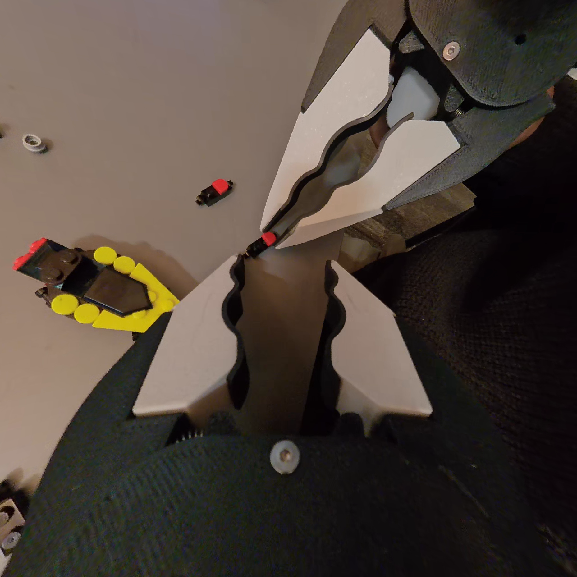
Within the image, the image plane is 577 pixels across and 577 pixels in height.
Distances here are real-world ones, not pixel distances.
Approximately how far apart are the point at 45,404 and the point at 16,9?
20.4 centimetres

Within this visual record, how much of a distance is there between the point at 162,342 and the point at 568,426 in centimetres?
16.4

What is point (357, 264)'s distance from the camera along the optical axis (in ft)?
0.76

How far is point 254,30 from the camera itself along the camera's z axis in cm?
20.8

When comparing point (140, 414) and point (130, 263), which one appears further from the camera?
point (130, 263)

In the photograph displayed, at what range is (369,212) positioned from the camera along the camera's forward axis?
127mm

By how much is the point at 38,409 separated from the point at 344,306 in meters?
0.13

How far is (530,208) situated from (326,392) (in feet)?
0.74

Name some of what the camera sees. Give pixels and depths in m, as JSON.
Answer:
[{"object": "dark knitted sweater", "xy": [475, 327], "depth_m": 0.149}]

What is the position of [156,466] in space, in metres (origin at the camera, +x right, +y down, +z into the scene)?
(-0.026, 0.035, 0.049)

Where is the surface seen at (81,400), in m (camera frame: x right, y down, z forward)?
(-0.088, 0.048, 0.108)

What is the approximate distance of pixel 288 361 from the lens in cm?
15.2

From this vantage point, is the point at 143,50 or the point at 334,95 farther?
the point at 143,50

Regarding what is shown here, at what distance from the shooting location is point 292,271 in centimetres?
16.9

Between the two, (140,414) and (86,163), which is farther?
(86,163)

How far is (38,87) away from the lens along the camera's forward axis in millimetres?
129

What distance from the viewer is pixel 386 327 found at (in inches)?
3.44

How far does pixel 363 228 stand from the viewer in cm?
116.6
